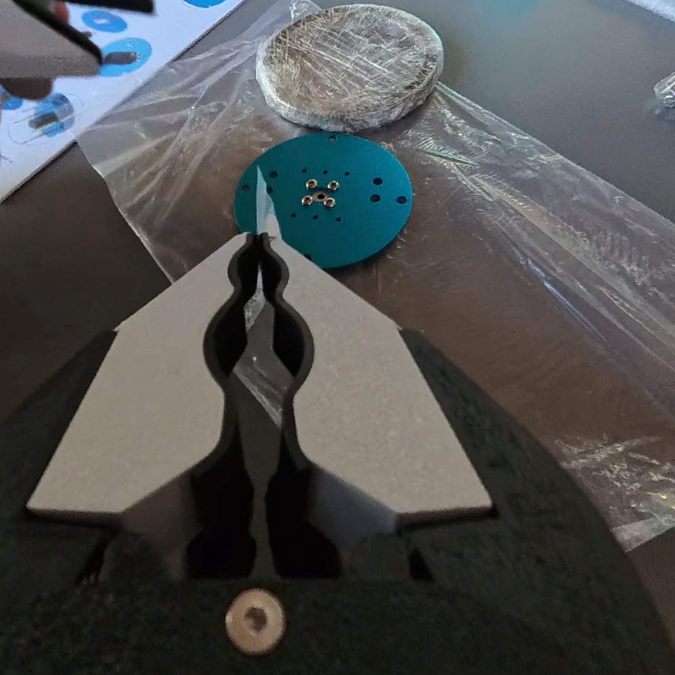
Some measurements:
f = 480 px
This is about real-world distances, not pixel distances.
Question: distance from the spot at pixel (567, 172) to the spot at pixel (28, 383)? Tell me briefly.
Answer: It comes to 247 millimetres.

Question: distance from the spot at pixel (425, 27) to the spot at pixel (147, 234)? Tell me briefly.
Answer: It comes to 186 millimetres.

Question: distance from the spot at pixel (423, 80) to the spot at pixel (270, 29)? Tell me briefly.
Answer: It comes to 109 millimetres.

Question: Find the difference in distance from the camera, the spot at pixel (147, 234) versus the spot at pixel (28, 383). Tell me briefly.
Answer: The gap is 30 millimetres.

Question: Tell me the distance from the viewpoint to the spot at pixel (567, 172). Tell me briefly.
Answer: It's roughly 223 millimetres from the lens.

Question: Which is closest to the camera between the spot at pixel (423, 80) and the spot at pixel (270, 29)? Tell me briefly.
Answer: The spot at pixel (423, 80), I think.

